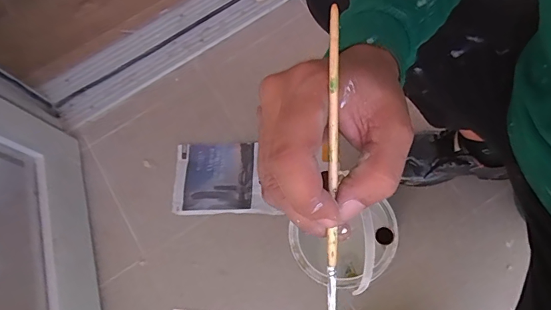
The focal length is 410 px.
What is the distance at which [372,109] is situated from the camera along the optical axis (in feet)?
0.736

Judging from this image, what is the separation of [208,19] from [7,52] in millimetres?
499

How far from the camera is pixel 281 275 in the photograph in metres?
0.843

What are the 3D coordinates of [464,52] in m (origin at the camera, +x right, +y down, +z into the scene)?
(0.224, -0.122, 0.470)

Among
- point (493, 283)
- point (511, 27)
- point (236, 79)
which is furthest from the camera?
point (236, 79)

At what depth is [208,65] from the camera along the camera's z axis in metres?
1.040

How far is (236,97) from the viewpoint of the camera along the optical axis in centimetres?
99.2

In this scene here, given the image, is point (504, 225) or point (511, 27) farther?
point (504, 225)

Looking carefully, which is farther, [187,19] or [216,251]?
[187,19]

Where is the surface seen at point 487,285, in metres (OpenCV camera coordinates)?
(0.401, 0.247, 0.745)

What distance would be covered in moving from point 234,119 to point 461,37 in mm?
593

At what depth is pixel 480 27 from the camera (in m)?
0.466

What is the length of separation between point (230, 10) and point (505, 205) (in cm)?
77.4

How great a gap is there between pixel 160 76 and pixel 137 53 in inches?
2.95

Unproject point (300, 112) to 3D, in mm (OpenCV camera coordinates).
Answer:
(12, -21, 201)

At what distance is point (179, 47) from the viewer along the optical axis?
1052mm

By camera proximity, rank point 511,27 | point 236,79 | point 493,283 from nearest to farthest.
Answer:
point 511,27 < point 493,283 < point 236,79

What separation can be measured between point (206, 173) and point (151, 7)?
45.6 cm

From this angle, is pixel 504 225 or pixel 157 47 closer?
pixel 504 225

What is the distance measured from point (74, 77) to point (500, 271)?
3.412 ft

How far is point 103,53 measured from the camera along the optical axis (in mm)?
1058

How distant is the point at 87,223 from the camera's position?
943 millimetres

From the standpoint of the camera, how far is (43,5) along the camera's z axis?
3.791ft
